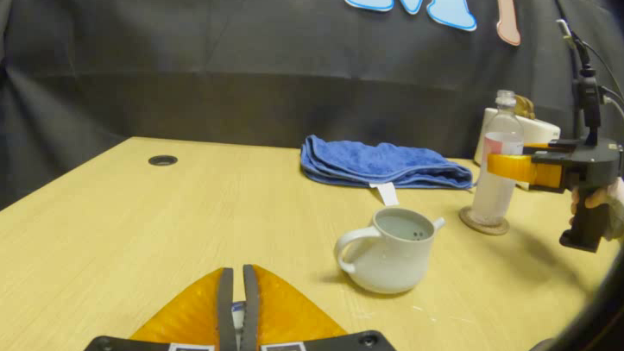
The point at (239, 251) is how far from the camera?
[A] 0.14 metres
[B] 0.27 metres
B

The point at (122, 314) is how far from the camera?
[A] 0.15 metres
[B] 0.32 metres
A

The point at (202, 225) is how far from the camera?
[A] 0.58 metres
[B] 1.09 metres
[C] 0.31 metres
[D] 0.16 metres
C

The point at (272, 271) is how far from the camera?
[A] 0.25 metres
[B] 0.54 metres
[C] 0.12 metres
A

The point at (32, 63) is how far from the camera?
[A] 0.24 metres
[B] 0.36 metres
B

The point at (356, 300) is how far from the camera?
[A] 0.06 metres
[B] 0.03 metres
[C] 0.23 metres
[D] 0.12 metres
C

